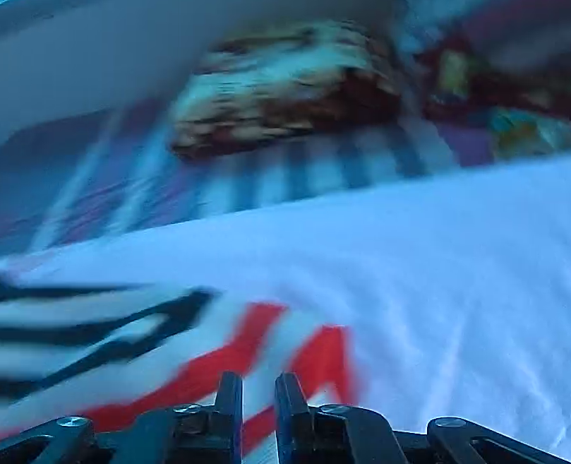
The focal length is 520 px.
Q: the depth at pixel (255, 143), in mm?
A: Approximately 1154 millimeters.
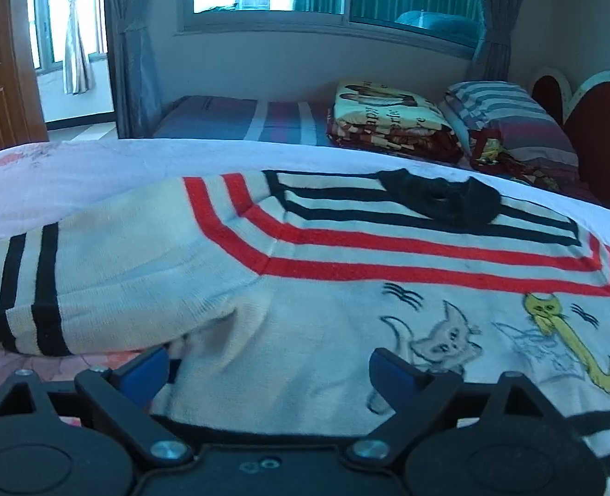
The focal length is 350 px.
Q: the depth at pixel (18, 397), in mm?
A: Approximately 63 millimeters.
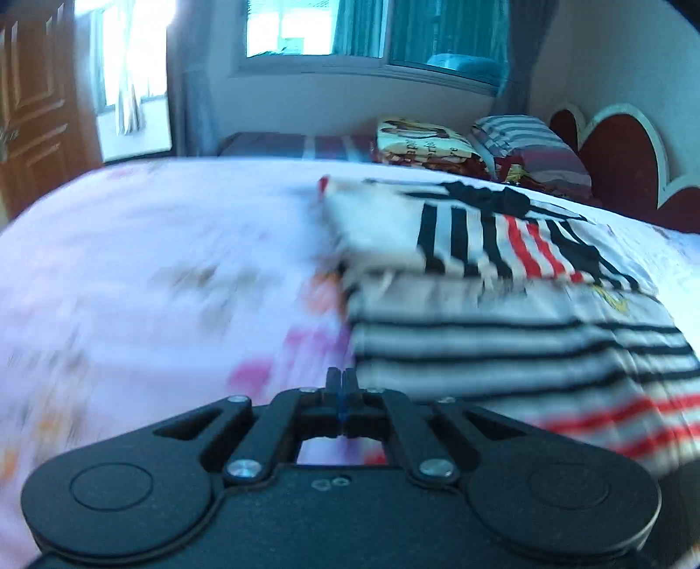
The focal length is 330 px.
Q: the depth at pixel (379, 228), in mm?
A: Approximately 329 millimeters.
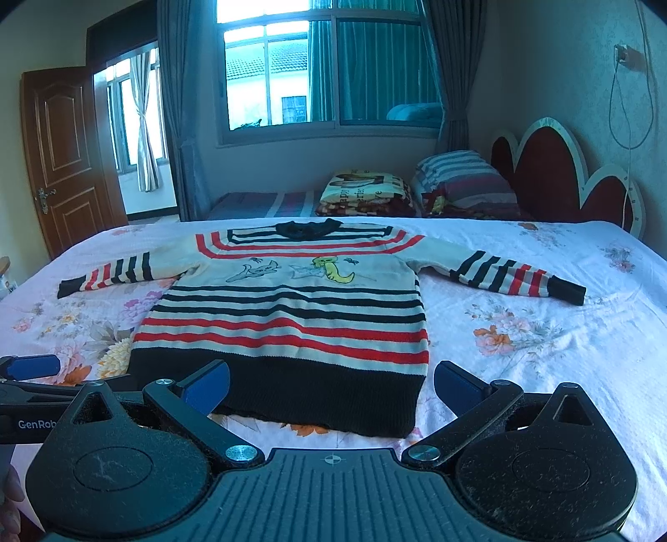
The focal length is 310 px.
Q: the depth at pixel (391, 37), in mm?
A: Approximately 1763 millimeters.
